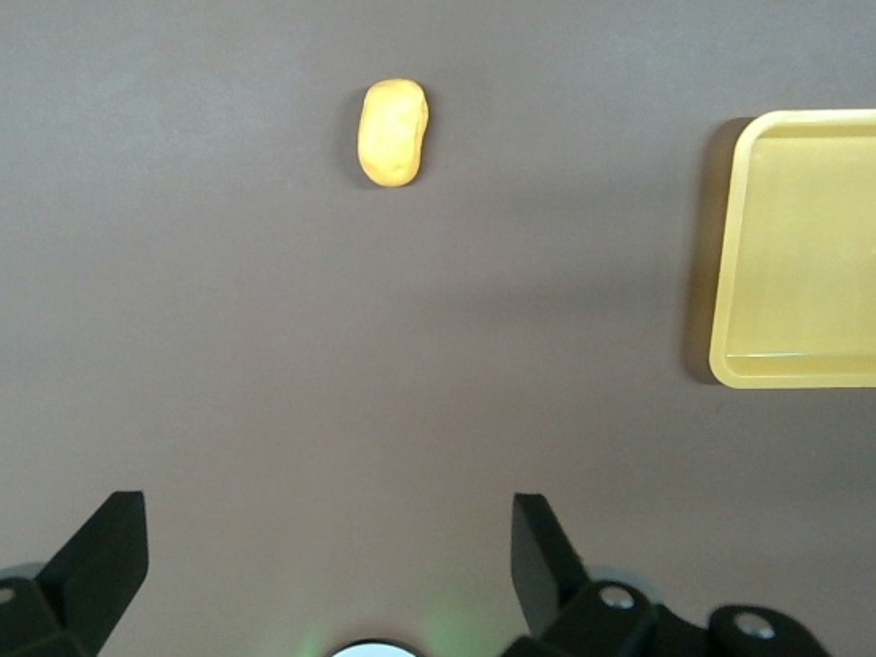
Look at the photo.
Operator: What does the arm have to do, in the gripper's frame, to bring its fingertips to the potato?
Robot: 3.0 centimeters right, 18.2 centimeters up and 36.8 centimeters forward
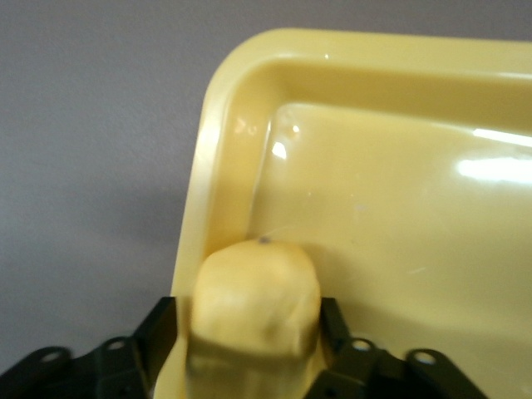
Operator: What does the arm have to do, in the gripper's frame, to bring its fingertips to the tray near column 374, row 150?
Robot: 6.3 centimeters right, 8.9 centimeters up and 0.5 centimeters forward
